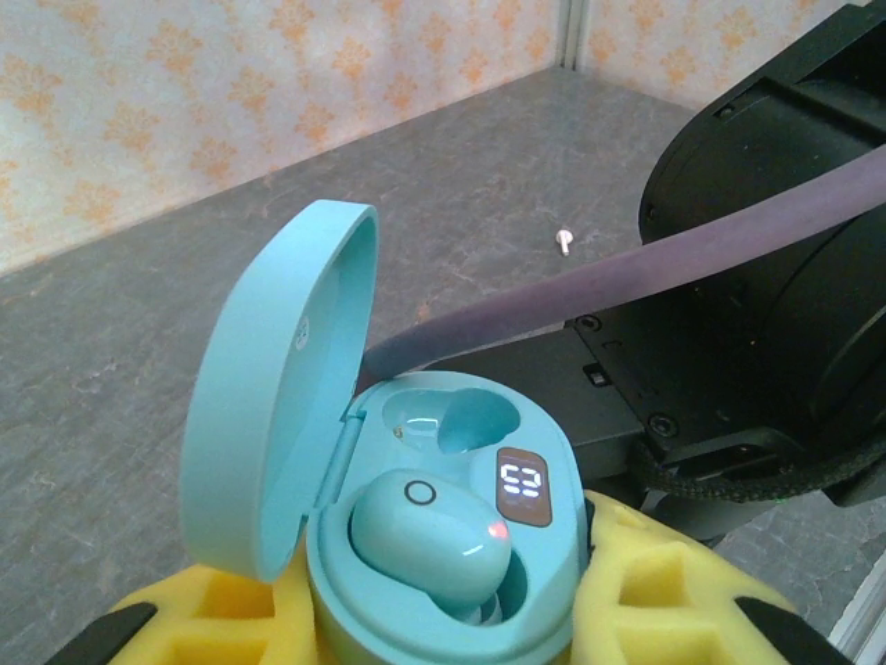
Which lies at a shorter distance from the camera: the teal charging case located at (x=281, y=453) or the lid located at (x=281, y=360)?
the lid

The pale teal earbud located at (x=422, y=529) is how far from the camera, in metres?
approximately 0.065 m

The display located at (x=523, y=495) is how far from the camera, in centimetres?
approximately 8.1 cm

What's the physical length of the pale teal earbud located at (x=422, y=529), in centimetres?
approximately 2.0 cm

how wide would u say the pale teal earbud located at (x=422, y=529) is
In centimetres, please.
approximately 1.3 cm

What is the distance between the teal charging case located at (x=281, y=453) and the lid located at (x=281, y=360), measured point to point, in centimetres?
approximately 2.6 cm

